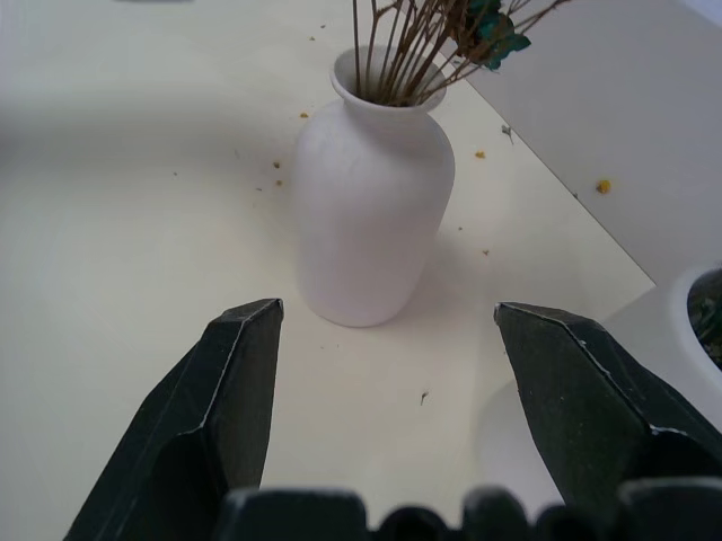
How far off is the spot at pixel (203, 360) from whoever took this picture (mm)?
Maybe 68 millimeters.

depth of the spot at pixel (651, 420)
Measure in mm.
The depth is 59 millimeters.

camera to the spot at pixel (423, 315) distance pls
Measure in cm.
I'd estimate 27.6 centimeters.

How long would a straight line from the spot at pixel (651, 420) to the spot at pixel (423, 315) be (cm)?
~21.7 centimeters

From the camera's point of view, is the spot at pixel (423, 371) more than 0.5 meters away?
no

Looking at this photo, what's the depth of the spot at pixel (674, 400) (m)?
The camera is 0.062 meters from the spot at pixel (674, 400).

